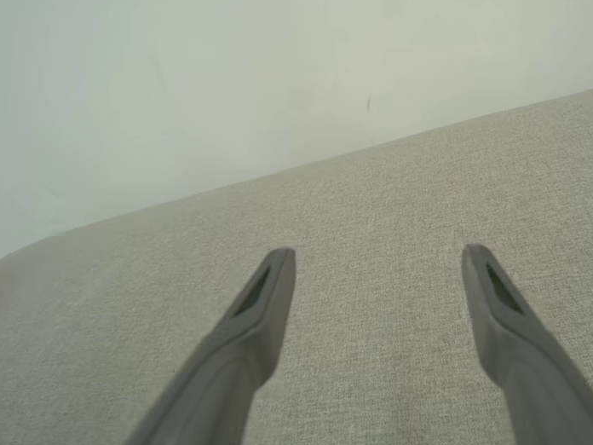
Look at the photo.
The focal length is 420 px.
**Question:** Can you tell how far pixel (582, 333) is from the camera?
(A) 22.8 cm (B) 16.1 cm
**Answer:** (B)

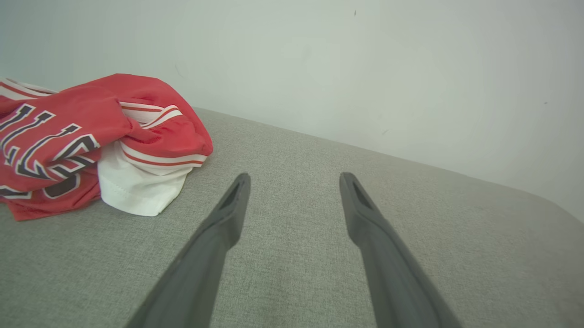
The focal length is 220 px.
**Question:** Can you tell how far pixel (470, 88) is from the camera?
(A) 55.3 cm (B) 26.9 cm
**Answer:** (A)

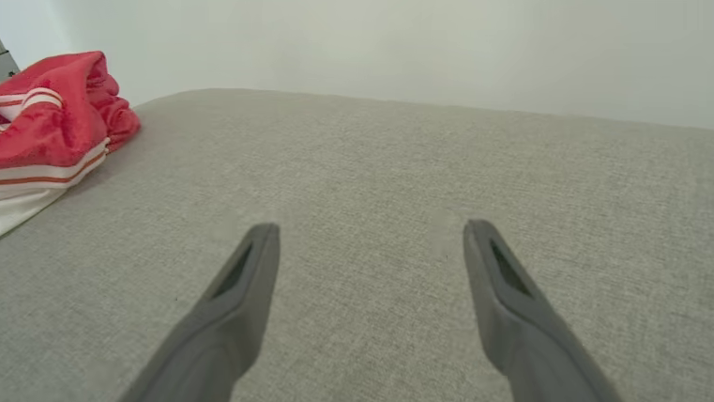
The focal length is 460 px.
**Question:** Can you tell how far pixel (638, 324) is from the camera?
(A) 7.9 cm (B) 14.9 cm
**Answer:** (B)

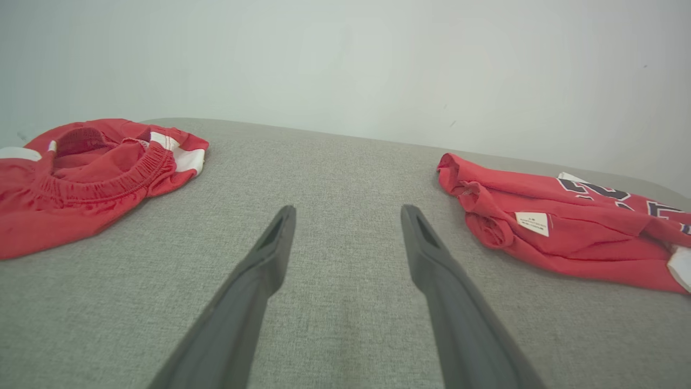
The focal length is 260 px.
**Question:** Can you tell how far pixel (336, 267) is from the camera?
(A) 20.1 cm (B) 43.2 cm
**Answer:** (A)

